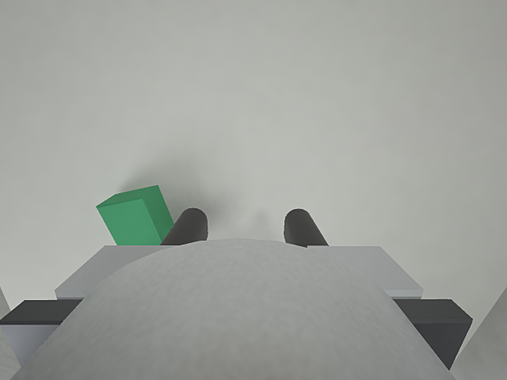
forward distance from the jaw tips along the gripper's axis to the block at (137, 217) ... 6 centimetres
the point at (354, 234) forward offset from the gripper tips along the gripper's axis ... 8 centimetres
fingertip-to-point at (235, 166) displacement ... 1 centimetre left, 1 centimetre up, 8 centimetres forward
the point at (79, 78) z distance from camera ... 15 centimetres
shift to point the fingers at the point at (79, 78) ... 12 centimetres left, 8 centimetres up
